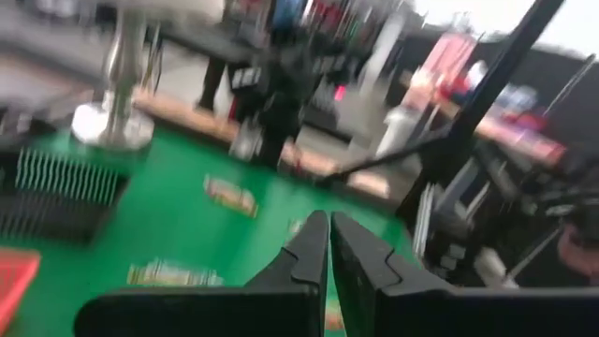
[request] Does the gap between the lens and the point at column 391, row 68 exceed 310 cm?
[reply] yes
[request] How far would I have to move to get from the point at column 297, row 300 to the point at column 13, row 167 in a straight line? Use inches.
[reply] Roughly 20.0 in.
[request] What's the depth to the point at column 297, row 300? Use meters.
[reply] Maybe 0.035 m.
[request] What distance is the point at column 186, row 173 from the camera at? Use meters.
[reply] Somewhere near 0.558 m.
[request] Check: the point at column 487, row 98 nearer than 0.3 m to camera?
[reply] no
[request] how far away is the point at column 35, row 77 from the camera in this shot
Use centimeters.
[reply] Estimated at 232.9 cm.
